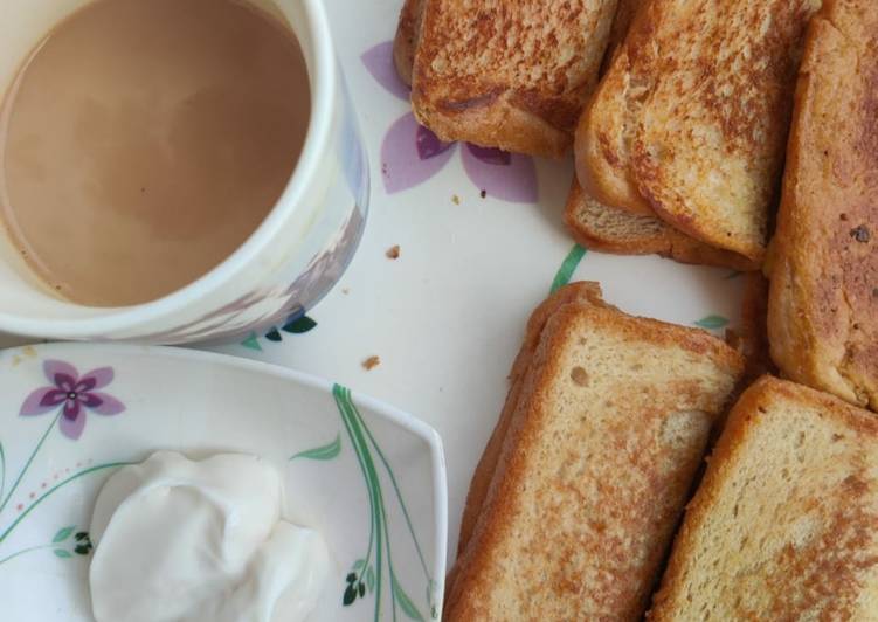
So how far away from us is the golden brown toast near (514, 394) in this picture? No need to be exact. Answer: Estimated at 37 centimeters.
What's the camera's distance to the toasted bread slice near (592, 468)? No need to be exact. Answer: I'd estimate 36 centimeters.
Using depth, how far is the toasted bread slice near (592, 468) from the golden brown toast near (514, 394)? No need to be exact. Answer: Roughly 3 centimeters.
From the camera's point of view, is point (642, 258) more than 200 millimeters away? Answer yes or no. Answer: yes
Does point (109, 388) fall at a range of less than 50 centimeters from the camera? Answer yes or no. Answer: yes
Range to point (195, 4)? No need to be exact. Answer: That's 34 centimeters.
